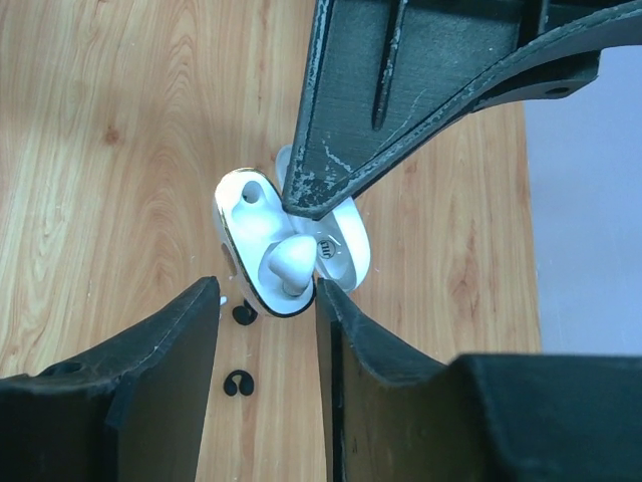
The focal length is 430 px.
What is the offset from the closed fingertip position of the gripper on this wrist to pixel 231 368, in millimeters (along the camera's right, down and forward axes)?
(-61, 96, 232)

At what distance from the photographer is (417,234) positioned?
536mm

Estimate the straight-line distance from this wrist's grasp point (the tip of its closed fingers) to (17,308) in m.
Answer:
0.255

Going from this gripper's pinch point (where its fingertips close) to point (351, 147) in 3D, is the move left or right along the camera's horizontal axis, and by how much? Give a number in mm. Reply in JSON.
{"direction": "right", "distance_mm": 29}

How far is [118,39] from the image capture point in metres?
0.373

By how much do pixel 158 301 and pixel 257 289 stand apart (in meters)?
0.248

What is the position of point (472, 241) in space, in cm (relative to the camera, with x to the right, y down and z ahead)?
(19.9, 0.1, 58.9)

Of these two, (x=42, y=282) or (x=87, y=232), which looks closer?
(x=42, y=282)

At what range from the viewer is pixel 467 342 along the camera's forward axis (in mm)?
550

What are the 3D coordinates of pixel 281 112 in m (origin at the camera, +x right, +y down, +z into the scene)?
(-0.043, -0.137, 0.458)

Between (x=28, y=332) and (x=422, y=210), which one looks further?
(x=422, y=210)

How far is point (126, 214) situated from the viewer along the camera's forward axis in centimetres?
35.2

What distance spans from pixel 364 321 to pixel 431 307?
0.445m

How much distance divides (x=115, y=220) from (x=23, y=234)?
6.9 centimetres

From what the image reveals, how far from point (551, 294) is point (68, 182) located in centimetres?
61.8

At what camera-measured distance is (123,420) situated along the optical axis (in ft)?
0.194

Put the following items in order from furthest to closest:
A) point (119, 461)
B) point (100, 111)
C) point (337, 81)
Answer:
point (100, 111)
point (337, 81)
point (119, 461)

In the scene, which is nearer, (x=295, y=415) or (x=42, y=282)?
(x=42, y=282)

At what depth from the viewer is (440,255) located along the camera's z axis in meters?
0.551

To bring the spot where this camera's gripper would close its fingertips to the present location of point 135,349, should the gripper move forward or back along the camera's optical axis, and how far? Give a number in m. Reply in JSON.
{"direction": "back", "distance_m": 0.066}

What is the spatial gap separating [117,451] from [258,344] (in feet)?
1.139

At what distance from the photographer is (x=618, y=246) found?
57.3cm

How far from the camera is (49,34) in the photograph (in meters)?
0.341

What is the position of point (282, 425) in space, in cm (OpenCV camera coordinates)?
(-3.6, 17.1, 39.7)

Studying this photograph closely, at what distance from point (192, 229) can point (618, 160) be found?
0.549 m

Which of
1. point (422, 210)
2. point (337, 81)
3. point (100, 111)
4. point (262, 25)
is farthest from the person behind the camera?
point (422, 210)

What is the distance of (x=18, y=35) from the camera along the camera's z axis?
32.7cm
